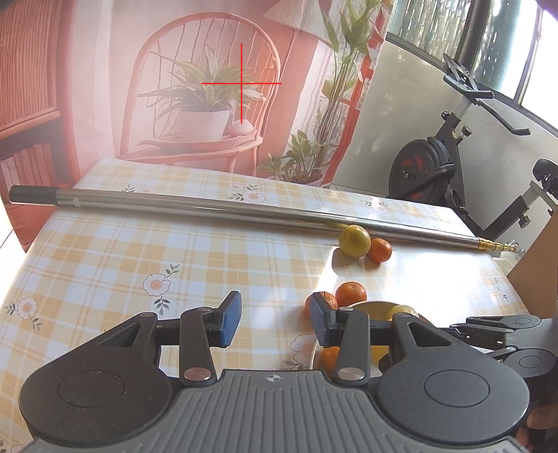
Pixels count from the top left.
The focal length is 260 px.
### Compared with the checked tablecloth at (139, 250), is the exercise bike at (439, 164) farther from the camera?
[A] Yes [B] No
A

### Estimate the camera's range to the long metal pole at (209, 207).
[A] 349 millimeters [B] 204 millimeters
A

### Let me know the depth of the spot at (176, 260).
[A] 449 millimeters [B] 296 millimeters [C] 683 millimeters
B

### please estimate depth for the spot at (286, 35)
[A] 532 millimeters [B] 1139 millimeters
A

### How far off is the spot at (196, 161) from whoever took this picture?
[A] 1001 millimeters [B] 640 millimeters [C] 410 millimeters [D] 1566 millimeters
B

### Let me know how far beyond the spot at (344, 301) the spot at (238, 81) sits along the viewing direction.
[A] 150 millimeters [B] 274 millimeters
B

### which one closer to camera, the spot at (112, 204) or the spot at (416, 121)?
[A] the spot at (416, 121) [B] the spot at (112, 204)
B

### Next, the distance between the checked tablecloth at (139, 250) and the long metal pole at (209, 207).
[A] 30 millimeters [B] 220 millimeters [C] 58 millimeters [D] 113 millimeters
D

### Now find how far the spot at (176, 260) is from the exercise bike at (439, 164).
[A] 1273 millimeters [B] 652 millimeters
A

